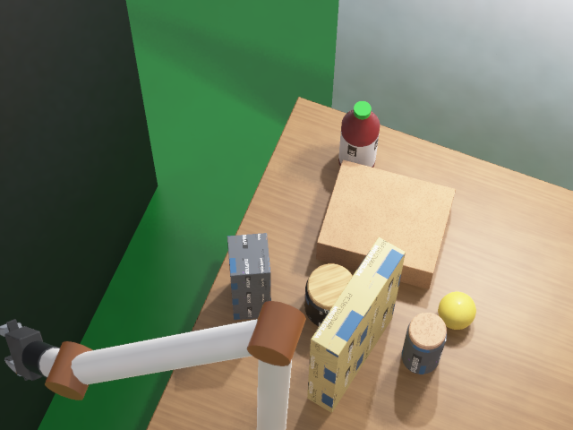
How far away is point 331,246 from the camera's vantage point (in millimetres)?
2413

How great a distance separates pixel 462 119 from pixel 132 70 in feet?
2.384

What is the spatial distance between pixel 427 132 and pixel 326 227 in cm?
71.3

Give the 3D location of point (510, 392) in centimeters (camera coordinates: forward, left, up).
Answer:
(237.0, -39.0, -30.9)

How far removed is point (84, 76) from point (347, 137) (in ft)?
1.644

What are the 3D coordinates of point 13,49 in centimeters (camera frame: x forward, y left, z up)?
(215.6, 43.1, 26.1)

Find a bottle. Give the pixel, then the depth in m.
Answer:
(359,135), 2.428 m

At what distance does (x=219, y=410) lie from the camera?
2.353 meters

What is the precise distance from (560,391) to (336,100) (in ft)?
3.247

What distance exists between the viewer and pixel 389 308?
2328mm

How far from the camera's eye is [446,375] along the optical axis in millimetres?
2383

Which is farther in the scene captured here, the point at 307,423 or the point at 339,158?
the point at 339,158

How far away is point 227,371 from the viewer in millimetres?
2385

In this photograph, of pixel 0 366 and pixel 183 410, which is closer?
pixel 183 410

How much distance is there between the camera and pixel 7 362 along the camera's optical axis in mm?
2063

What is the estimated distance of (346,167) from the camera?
248.0cm

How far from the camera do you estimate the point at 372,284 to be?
2.147 m

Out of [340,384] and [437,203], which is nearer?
[340,384]
